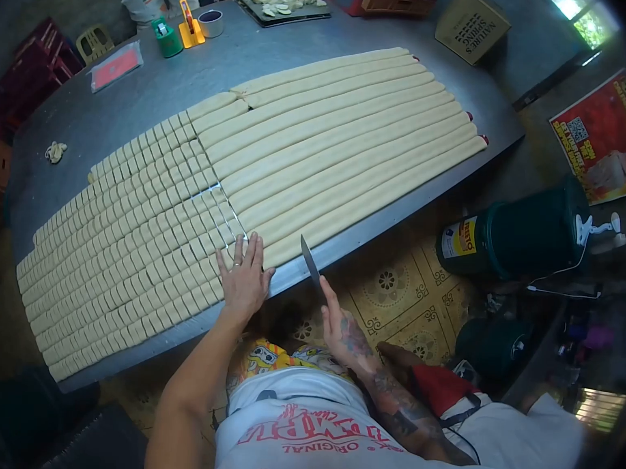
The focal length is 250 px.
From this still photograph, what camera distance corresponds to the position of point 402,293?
1444 millimetres

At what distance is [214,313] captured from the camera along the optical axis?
0.54 metres

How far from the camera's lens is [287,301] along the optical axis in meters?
1.28

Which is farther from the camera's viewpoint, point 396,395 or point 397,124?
point 397,124

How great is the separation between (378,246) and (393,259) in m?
0.14

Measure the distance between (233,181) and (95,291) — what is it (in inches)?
19.09

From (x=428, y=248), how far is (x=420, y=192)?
966 millimetres

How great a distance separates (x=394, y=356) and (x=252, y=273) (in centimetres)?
97.2

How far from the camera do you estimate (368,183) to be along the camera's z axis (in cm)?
64.4

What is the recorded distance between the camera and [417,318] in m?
1.43

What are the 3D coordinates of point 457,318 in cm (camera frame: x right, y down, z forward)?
(100.1, 56.8, 143.6)

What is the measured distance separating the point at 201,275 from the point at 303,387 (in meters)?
0.34

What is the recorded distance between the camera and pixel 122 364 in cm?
45.6

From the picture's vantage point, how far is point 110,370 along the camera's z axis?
17.44 inches

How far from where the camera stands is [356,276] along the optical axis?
4.709 ft

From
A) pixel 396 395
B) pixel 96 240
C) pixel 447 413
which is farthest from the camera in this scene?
pixel 447 413

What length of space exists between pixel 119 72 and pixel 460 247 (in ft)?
5.96

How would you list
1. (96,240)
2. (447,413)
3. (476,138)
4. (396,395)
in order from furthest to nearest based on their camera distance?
(476,138), (447,413), (96,240), (396,395)

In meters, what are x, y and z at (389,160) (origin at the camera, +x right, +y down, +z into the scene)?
(0.219, -0.210, 0.663)

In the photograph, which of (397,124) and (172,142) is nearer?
(172,142)

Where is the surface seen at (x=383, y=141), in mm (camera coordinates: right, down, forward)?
(210, -272, 676)

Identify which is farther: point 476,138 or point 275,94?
point 476,138

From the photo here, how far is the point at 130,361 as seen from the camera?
46.4 centimetres
